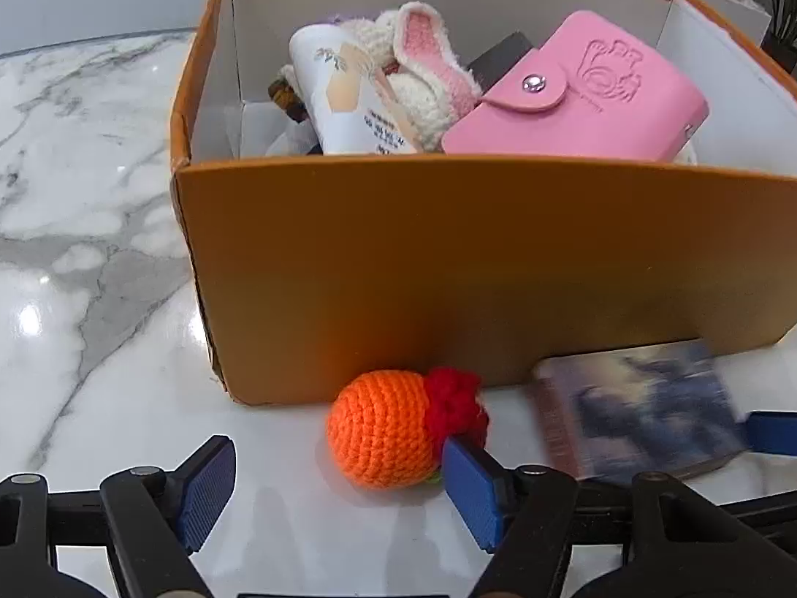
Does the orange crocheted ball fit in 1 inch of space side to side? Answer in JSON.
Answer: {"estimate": false}
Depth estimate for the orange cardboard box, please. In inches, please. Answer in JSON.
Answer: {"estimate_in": 5.8}
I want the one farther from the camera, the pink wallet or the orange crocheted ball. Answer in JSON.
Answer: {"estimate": "pink wallet"}
